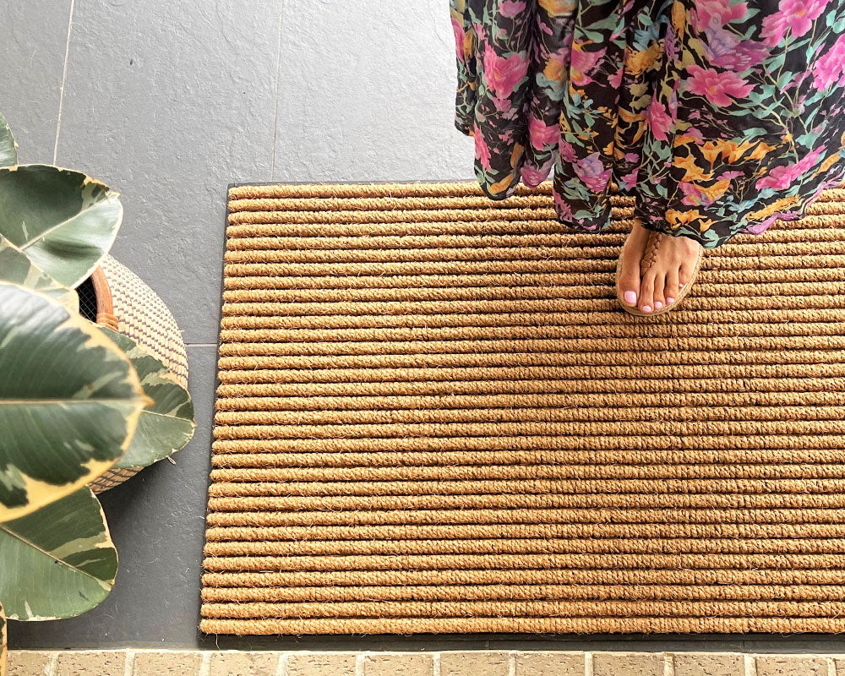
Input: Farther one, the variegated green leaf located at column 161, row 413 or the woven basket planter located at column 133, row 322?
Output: the woven basket planter
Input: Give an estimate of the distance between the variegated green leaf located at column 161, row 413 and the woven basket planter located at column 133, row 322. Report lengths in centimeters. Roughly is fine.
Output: 21 centimeters
